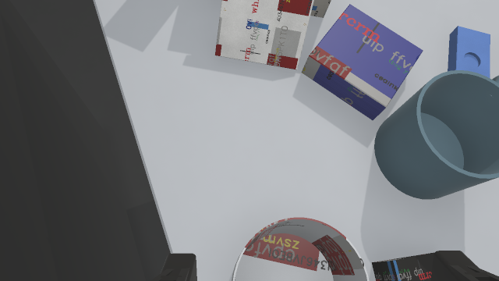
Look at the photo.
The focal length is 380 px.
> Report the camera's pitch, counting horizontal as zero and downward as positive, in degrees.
Approximately 69°.
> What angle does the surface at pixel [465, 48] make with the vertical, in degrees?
Approximately 90°.
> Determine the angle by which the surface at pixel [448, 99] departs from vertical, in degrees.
Approximately 0°.
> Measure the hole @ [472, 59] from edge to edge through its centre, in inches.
Approximately 0.7 in.
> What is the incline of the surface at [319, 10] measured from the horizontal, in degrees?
Approximately 90°.
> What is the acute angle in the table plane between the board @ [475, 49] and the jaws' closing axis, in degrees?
Approximately 76°.
